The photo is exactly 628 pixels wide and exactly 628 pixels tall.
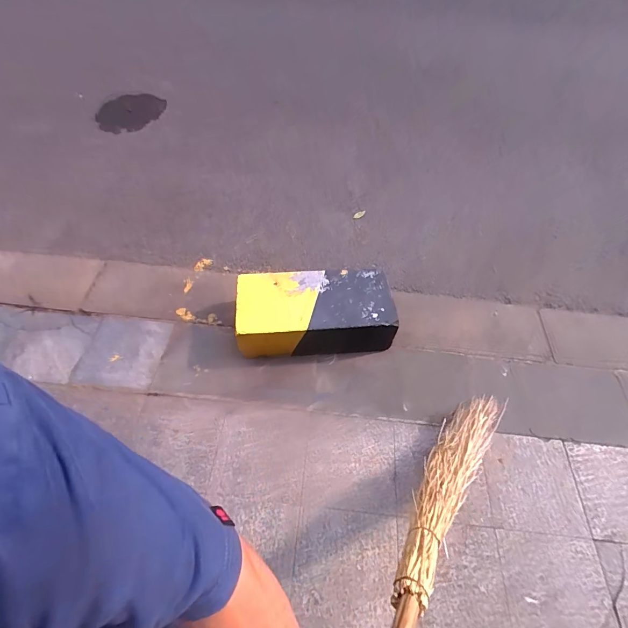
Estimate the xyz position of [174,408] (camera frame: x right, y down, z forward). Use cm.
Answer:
(-49.6, 33.7, 125.5)

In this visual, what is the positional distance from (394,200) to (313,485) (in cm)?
146.5

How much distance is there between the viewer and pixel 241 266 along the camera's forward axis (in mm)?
1672

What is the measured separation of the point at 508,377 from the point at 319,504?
0.883 meters

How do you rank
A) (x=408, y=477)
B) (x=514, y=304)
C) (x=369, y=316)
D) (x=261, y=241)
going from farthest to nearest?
1. (x=261, y=241)
2. (x=514, y=304)
3. (x=369, y=316)
4. (x=408, y=477)

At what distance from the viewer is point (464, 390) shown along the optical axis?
4.456ft

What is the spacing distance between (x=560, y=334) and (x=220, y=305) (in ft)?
4.857

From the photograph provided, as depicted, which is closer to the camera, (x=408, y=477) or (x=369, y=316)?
(x=408, y=477)

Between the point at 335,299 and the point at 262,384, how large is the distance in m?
0.426

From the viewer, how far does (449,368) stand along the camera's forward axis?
1410mm

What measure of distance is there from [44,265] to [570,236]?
2.544 metres

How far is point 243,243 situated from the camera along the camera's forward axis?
1.804 meters

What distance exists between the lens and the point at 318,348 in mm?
1379

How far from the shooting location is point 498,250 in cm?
172.5

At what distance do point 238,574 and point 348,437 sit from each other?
3.210ft

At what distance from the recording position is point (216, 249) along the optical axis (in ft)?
5.907

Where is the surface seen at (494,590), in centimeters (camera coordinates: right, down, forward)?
(50.7, 77.6, 98.9)

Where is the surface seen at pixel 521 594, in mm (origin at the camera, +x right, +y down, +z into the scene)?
(579, 781, 983)

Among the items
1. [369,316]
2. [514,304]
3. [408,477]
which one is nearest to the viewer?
[408,477]

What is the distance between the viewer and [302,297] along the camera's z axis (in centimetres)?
133.3

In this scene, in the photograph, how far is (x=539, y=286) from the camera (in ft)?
5.422

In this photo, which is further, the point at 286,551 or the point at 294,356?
the point at 294,356

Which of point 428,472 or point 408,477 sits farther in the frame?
point 408,477
